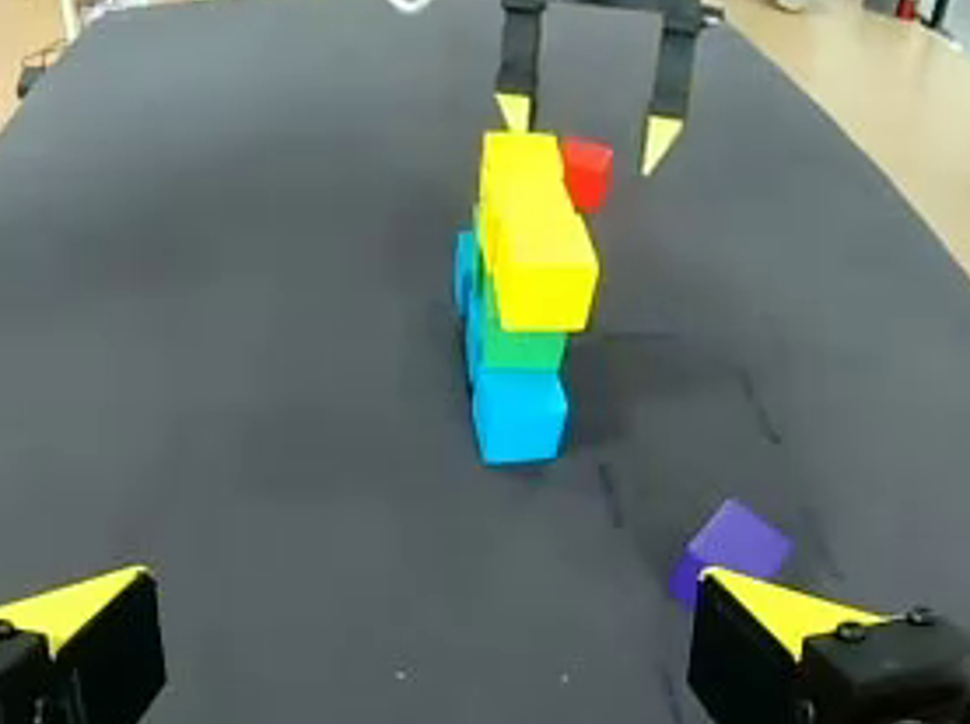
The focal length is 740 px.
Cutting the print down the middle and keeping only the right piece, would you still have most of the purple cube at (737, 540)?
yes
Does `assert z(the red cube at (583, 155)) >= z(the small matte blue cube at (520, 407))` pass, with z the distance along the camera's optical axis?
yes
Taking horizontal pixel position as a number rising toward the right, does the red cube at (583, 155) score lower than the purple cube at (737, 540)?
yes
With depth measured from the camera, does `depth(the purple cube at (737, 540)) < depth(the red cube at (583, 155))` hold?
yes
